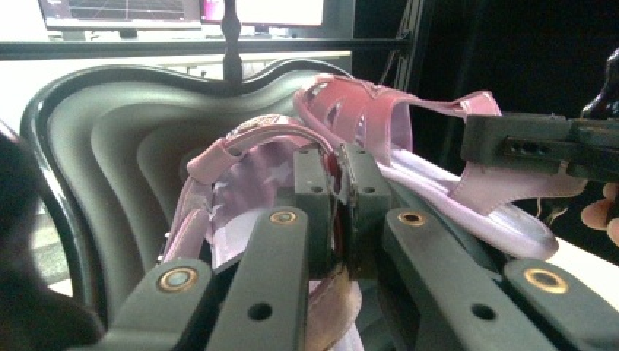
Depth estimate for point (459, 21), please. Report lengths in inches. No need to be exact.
approximately 49 inches

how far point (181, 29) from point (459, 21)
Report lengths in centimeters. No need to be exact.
approximately 120 centimeters

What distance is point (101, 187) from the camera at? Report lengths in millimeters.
approximately 185 millimeters

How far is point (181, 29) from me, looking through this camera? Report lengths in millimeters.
approximately 1453 millimeters

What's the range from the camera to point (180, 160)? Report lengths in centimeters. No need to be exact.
approximately 21 centimeters

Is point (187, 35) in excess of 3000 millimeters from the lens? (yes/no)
no

